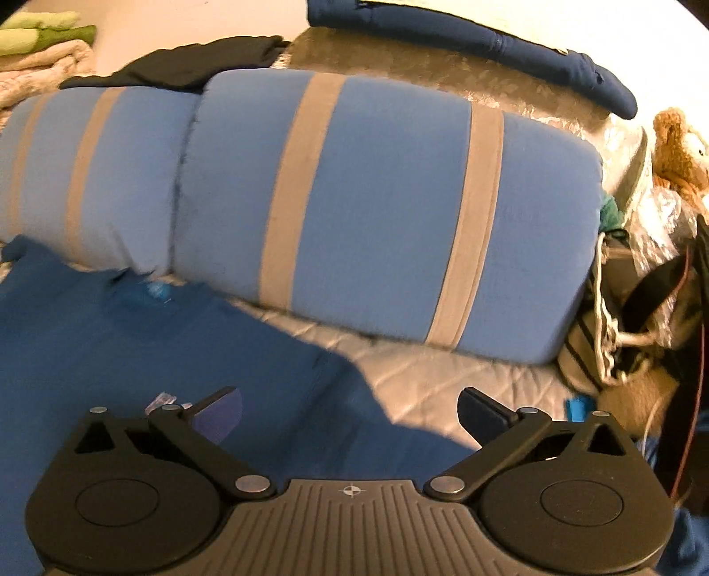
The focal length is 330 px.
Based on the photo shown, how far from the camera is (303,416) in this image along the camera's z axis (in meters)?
0.291

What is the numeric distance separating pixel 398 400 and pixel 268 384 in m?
0.132

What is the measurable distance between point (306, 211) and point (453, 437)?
29.6 cm

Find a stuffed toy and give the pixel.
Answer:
[678,151]

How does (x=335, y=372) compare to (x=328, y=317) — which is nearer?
(x=335, y=372)

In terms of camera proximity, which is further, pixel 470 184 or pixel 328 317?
pixel 328 317

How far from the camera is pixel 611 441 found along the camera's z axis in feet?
0.214

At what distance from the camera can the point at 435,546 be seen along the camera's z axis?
43 millimetres

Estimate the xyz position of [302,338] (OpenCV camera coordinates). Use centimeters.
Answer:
(-5.9, 2.9, 41.2)

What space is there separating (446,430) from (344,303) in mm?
194

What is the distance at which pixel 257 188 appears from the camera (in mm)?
382

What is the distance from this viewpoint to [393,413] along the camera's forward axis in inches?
12.70

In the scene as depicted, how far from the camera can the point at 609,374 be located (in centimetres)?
33.7

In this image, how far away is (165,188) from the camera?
395mm

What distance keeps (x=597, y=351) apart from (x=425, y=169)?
31.0cm

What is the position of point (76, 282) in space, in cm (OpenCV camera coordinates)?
(-39.3, -4.7, 36.5)

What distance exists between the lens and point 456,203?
0.367 m
